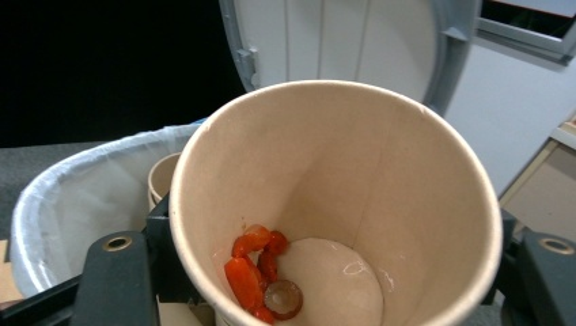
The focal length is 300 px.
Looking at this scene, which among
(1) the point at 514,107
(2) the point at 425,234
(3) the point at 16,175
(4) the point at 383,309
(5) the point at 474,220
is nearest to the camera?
(5) the point at 474,220

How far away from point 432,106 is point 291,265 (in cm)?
11.2

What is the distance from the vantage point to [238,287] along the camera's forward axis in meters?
0.091

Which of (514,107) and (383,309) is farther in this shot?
(514,107)

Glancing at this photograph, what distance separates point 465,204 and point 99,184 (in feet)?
0.814

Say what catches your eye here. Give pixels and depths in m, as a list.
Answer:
- cup (333, 204): 0.144 m

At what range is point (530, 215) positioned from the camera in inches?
47.76

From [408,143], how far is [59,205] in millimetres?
217

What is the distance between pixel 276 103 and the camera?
0.316 feet

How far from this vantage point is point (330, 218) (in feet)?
0.497

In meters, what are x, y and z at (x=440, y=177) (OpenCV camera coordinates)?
(0.044, 0.004, 0.085)

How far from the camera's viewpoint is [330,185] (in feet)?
0.443

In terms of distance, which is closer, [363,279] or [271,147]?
[271,147]

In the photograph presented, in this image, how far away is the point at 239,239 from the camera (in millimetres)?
118

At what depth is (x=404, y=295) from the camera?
10.5 cm

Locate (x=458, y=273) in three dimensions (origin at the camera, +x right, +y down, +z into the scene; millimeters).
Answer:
(40, 26, 69)

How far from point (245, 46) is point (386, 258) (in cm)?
21.4

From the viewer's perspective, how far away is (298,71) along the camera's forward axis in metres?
0.235
